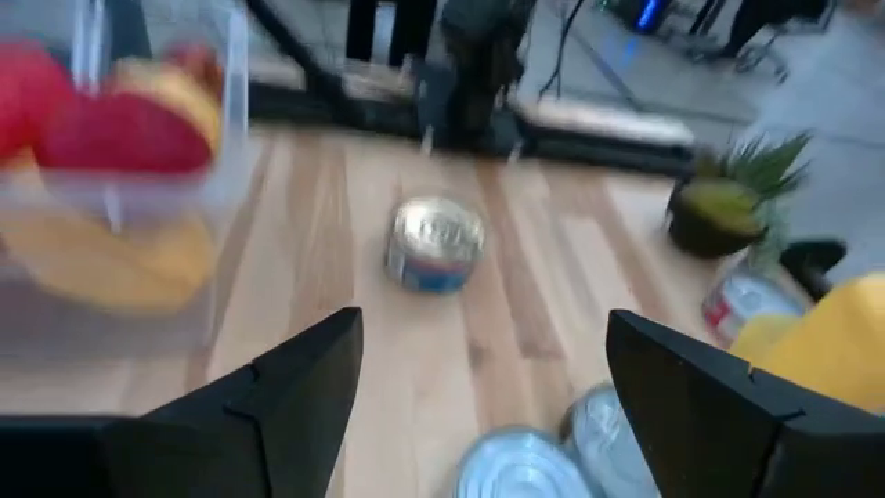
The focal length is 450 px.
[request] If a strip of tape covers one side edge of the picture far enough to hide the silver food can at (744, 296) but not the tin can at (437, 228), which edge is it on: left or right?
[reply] right
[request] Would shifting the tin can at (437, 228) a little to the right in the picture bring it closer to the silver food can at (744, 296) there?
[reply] yes
